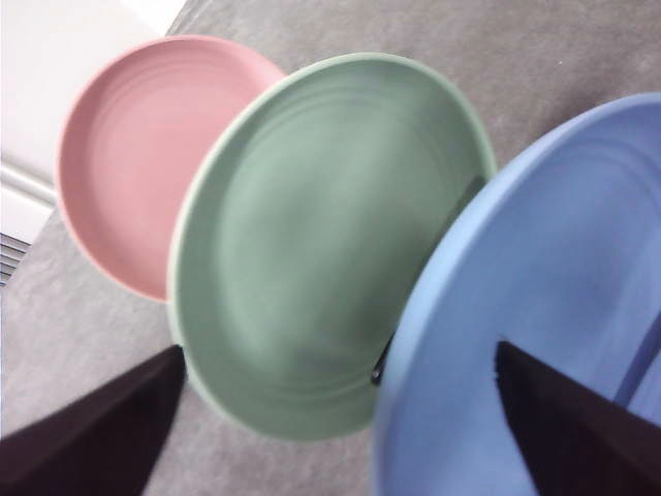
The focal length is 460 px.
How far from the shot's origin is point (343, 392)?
260mm

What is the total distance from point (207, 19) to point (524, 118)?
53.9 centimetres

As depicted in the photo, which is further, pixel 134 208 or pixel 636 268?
pixel 134 208

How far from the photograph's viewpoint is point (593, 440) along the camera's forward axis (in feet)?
0.267

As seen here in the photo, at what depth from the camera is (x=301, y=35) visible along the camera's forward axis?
54.0 centimetres

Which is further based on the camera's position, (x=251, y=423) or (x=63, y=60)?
(x=63, y=60)

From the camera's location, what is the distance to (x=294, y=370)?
0.239m

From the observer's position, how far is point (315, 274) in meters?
0.237

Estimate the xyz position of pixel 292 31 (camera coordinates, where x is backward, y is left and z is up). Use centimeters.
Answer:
(-55.2, 5.4, 25.4)

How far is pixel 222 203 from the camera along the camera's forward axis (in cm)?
19.8

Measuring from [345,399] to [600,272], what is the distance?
5.72 inches

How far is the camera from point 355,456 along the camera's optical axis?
1.034 feet

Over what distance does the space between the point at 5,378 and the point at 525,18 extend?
0.731 meters

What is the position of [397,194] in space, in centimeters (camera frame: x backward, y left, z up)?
(-25.6, -3.2, 2.9)

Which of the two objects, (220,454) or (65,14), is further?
(65,14)

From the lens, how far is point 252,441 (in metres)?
0.366

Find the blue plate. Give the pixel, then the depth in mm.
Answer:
(548, 278), 169 mm

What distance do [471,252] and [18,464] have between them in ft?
0.347
